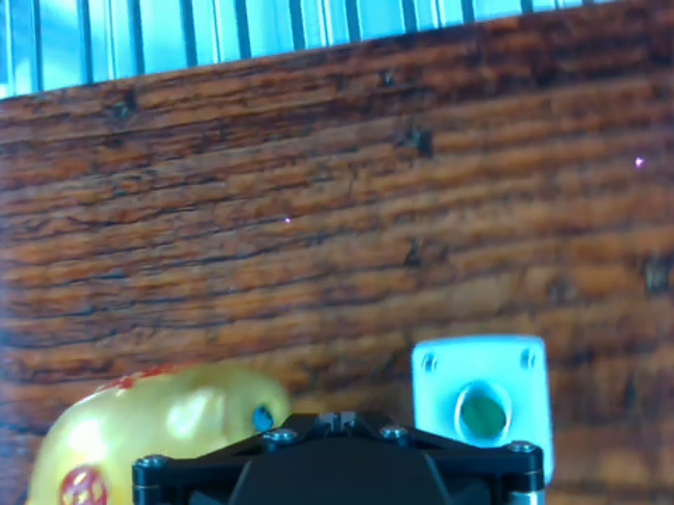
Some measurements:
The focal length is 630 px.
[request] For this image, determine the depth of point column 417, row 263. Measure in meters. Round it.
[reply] approximately 0.43 metres
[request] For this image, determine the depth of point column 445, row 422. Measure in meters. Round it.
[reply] approximately 0.34 metres
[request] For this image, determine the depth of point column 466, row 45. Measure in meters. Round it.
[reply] approximately 0.44 metres
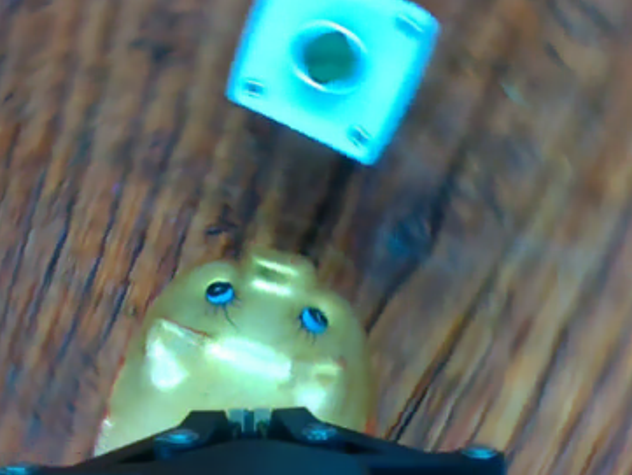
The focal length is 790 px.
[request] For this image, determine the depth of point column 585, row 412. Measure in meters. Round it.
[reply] approximately 0.44 metres
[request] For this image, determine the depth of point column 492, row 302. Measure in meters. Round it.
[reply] approximately 0.44 metres
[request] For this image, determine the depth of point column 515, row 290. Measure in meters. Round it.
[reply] approximately 0.44 metres
